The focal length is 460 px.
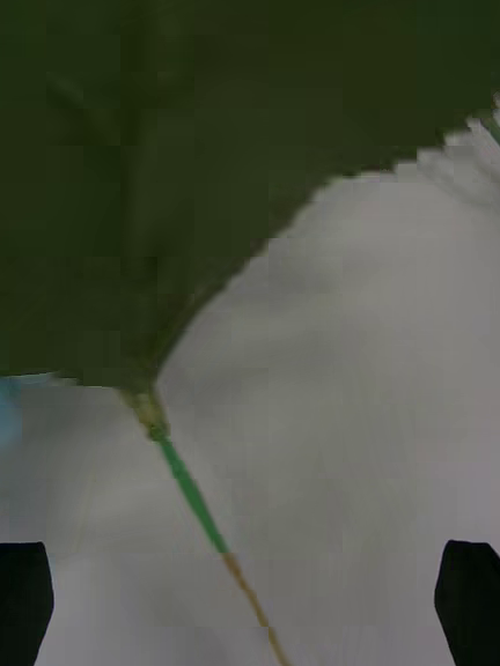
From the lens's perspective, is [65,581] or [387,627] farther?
[387,627]

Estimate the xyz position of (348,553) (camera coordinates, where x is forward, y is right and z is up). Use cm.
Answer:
(19.3, 4.2, -9.4)

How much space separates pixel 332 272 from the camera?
0.632 ft

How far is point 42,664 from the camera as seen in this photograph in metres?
0.149

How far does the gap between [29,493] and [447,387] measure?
180 mm

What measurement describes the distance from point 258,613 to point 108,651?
0.186 feet

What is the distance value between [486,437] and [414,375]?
5.4 centimetres

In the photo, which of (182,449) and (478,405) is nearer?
(182,449)

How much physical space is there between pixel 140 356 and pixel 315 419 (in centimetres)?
7.6

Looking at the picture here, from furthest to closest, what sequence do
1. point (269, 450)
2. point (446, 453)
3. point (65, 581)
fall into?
point (446, 453) > point (269, 450) > point (65, 581)

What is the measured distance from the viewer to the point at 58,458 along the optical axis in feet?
0.502

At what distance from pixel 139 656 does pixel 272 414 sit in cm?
9.9

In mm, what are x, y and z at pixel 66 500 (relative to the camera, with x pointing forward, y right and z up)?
(154, -62, -57)

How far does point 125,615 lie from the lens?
16.0 cm

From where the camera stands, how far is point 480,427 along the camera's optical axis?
0.726 ft

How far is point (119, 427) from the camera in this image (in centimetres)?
16.0

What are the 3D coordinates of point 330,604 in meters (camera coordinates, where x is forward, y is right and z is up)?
(0.189, 0.034, -0.114)

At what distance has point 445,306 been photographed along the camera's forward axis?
0.214m

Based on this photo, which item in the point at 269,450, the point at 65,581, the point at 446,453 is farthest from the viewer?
the point at 446,453

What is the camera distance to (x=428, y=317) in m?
0.211

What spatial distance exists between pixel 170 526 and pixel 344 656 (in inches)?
3.89

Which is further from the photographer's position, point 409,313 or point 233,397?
point 409,313

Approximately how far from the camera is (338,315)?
193mm
